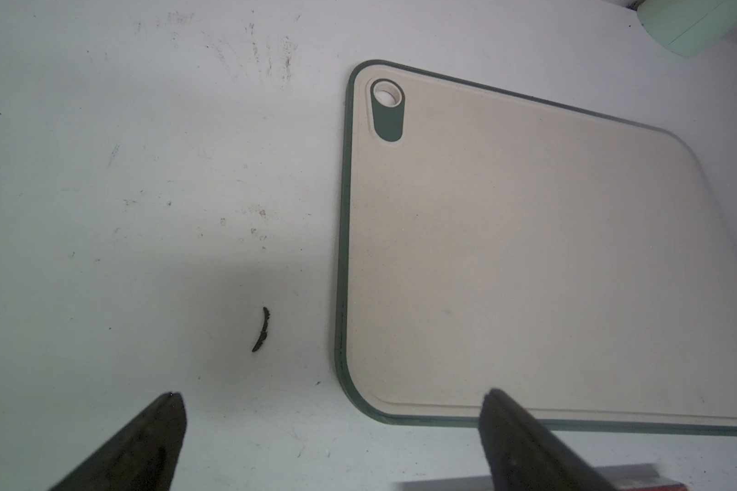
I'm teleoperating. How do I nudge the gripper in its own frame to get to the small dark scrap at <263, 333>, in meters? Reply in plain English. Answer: In the end effector's own frame, reaching the small dark scrap at <263, 333> takes a move of 0.044 meters left, 0.051 meters down and 0.082 meters forward.
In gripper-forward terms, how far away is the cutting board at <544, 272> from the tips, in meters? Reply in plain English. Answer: Measured along the approach axis, the fingertips are short of the cutting board at <544, 272> by 0.145 meters.
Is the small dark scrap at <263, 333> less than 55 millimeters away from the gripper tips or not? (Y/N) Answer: N
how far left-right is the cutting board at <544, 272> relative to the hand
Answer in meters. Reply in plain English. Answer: The lateral offset of the cutting board at <544, 272> from the gripper fingertips is 0.170 meters right.
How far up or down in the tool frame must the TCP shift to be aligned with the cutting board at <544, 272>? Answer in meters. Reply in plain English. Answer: In the gripper's own frame, the vertical correction needed to align with the cutting board at <544, 272> is 0.052 meters down.
